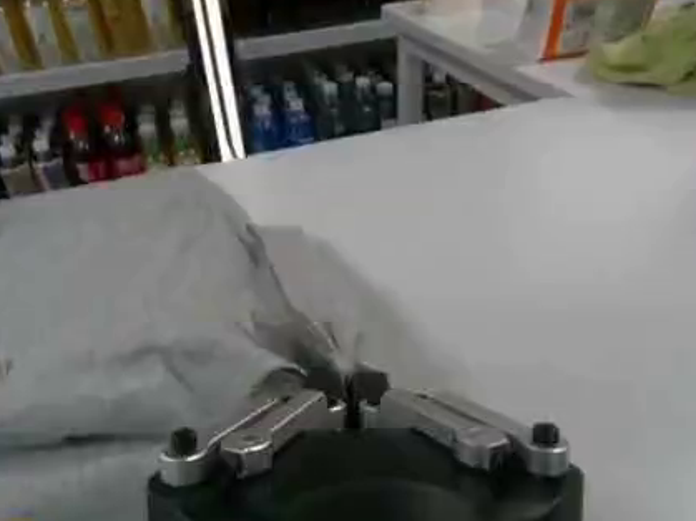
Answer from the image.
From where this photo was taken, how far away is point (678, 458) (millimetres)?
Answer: ~230 mm
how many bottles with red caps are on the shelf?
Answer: there are two bottles with red caps.
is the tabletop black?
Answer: no, it's white
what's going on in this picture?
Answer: a gripper is pinching the edge of a piece of grey cloth on a white table, with shelves of bottled drinks in the background.
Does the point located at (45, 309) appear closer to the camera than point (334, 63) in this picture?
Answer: yes
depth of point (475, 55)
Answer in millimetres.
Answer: ~755 mm
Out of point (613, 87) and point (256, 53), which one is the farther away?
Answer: point (256, 53)
